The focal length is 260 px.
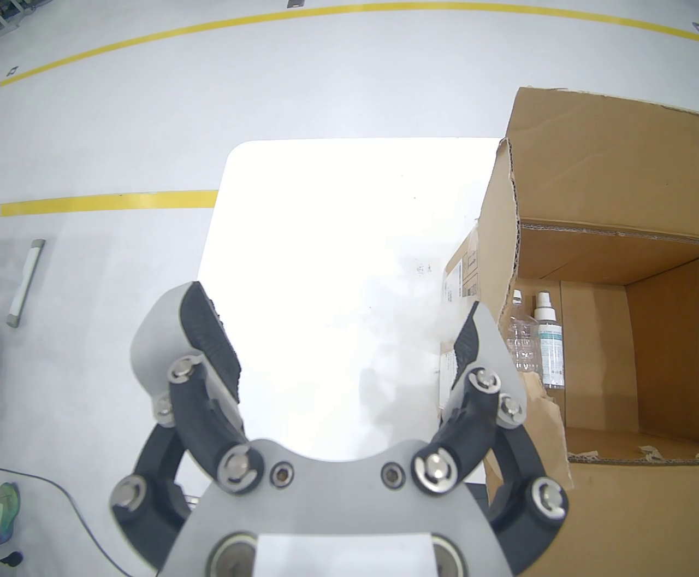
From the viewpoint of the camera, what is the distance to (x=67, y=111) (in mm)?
1599

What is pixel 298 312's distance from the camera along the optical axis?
1.456 ft

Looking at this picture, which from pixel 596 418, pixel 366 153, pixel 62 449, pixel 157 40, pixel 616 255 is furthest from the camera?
pixel 157 40

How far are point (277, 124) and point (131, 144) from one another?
0.885 metres

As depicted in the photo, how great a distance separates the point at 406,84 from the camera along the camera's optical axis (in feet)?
4.413

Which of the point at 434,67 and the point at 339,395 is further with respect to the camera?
the point at 434,67

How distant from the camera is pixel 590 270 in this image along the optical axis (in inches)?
14.06

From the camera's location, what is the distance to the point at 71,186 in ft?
4.594

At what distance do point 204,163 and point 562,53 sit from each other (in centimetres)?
210.3

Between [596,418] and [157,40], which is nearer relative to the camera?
[596,418]

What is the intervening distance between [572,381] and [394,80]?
160.8 cm

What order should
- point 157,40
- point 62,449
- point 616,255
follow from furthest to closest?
point 157,40 > point 62,449 > point 616,255

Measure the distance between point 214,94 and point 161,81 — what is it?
1.483 feet

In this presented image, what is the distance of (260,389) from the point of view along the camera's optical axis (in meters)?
0.415

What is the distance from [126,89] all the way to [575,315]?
253.2 centimetres

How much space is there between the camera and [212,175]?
130.6 centimetres

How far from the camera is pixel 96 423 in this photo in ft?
3.355

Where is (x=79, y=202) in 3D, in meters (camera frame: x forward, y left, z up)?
(1.356, 1.453, 0.489)

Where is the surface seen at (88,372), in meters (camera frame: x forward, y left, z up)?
(1.085, 1.112, -0.362)

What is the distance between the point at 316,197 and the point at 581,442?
536mm

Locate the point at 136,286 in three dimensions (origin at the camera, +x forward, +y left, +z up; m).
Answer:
(1.178, 0.948, 0.020)

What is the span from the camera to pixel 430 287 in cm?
43.3

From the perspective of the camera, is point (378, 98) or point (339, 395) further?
point (378, 98)
